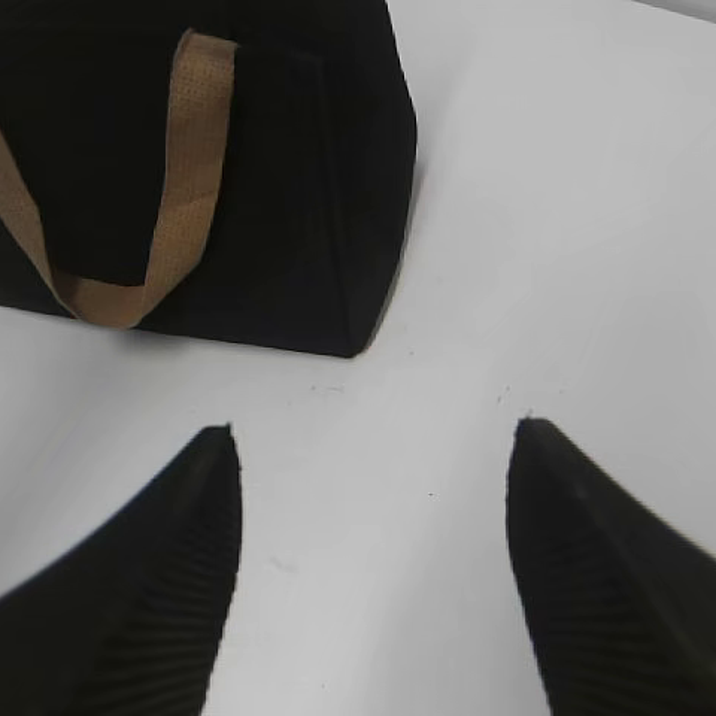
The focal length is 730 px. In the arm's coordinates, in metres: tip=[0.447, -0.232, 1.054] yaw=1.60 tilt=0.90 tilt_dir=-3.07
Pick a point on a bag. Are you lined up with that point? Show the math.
Bag: at (202, 164)
Where the gripper would land if lowered vertically: (405, 634)
Offset right in the picture ~ -0.083 m
Offset up in the picture ~ 0.188 m
Picture right, in the arm's axes = (cos(yaw), sin(yaw)) = (cos(1.60), sin(1.60)) = (-0.029, 1.000)
Picture up, in the arm's axes = (-sin(yaw), cos(yaw)) = (-1.000, -0.029)
Move = offset right * picture right + offset up * picture up = -0.083 * (-0.029, 1.000) + 0.188 * (-1.000, -0.029) = (-0.186, -0.088) m
Goal = tip + move = (0.447, -0.232) + (-0.186, -0.088) = (0.261, -0.320) m
Distance to move = sqrt((-0.186)**2 + (-0.088)**2) = 0.206 m
Lined up (within 0.02 m)? 0.206 >= 0.02, so no
